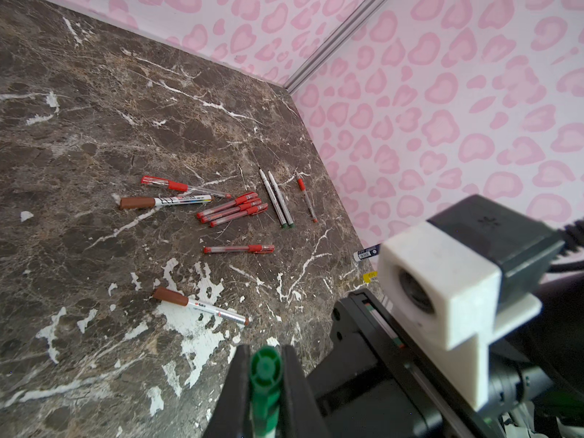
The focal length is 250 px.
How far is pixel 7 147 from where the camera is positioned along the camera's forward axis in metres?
0.213

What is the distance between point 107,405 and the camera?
0.680ft

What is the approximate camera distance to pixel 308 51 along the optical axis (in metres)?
0.771

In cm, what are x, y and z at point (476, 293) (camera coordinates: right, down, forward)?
(5.7, 2.2, 8.5)

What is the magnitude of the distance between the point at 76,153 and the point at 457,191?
0.843m

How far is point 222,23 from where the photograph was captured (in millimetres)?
522

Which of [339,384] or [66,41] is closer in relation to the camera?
[339,384]

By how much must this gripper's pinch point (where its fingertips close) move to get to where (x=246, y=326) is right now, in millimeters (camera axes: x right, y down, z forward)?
(-58, 99, 265)

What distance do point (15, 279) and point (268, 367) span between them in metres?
0.258

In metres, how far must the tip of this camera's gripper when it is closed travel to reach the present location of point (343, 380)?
0.062

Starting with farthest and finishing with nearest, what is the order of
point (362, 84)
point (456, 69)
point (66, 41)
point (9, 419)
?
point (362, 84) → point (456, 69) → point (66, 41) → point (9, 419)

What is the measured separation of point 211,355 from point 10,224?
9.67 inches

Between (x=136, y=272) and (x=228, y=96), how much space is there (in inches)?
16.90

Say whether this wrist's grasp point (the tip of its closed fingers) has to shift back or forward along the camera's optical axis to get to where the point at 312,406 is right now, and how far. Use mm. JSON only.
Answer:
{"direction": "back", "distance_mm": 28}

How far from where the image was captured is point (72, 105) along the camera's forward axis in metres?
0.276

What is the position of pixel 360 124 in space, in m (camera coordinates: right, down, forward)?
(0.210, -0.280, 0.806)

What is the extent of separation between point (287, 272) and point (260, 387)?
1.322ft

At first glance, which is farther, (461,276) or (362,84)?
(362,84)

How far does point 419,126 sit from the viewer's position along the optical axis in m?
0.737

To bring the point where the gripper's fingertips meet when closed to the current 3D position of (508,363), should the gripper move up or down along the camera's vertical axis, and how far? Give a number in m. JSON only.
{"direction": "down", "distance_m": 0.028}

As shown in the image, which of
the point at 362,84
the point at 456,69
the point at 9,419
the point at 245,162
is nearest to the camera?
the point at 9,419

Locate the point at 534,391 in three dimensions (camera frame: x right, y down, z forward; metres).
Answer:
(0.143, 0.096, 0.165)

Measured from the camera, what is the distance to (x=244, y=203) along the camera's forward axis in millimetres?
444

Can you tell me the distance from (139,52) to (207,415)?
51.8cm

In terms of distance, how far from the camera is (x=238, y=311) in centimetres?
35.6

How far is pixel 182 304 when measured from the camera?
28.7 cm

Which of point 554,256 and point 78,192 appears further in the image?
point 78,192
